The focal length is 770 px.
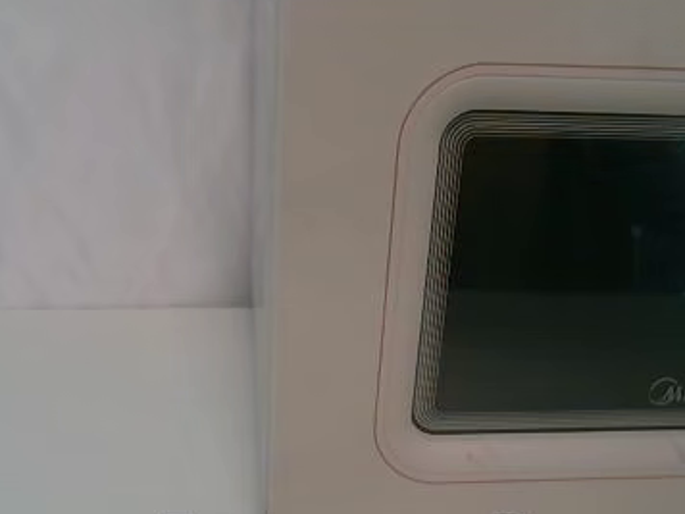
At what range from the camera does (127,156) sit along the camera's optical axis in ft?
1.71

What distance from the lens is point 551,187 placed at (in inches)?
10.09

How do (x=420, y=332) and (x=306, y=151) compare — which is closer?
(x=306, y=151)

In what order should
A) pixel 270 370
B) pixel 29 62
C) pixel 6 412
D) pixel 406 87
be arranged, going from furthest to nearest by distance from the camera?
pixel 29 62 → pixel 6 412 → pixel 270 370 → pixel 406 87

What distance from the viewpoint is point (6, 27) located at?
48.0cm

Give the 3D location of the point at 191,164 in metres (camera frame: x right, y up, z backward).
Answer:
(-0.106, 0.065, -0.533)

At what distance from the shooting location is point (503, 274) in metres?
0.27

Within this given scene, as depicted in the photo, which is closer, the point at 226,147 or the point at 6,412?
the point at 6,412

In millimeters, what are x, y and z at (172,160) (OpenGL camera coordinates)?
(-119, 67, -529)

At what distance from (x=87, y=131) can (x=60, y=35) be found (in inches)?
2.52

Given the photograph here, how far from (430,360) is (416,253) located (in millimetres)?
43

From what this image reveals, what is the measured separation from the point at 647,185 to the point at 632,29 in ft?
0.17

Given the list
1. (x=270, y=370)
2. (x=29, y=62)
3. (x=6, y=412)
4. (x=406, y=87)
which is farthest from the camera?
(x=29, y=62)

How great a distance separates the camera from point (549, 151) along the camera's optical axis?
251 millimetres

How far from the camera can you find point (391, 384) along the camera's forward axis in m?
0.27

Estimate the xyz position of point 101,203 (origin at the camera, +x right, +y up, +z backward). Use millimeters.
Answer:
(-170, 38, -531)

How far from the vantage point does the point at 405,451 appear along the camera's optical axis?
0.28 metres

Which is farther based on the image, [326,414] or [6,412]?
[6,412]

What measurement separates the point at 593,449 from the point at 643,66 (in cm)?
14.3

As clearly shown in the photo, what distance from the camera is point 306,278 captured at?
9.78 inches

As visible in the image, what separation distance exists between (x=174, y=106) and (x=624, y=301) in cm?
34.2

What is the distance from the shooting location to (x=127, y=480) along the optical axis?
1.230 ft

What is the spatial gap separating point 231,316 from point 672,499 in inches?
13.03
